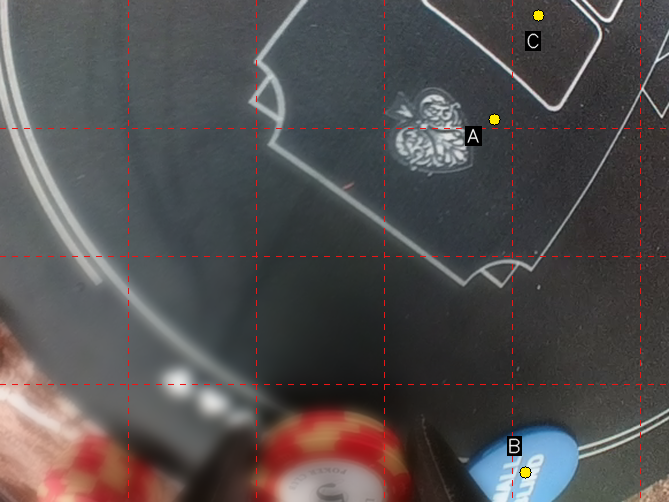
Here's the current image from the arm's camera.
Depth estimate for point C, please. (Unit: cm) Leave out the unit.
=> 8.0
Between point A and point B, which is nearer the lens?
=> point A
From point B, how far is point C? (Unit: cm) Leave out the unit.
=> 13.9
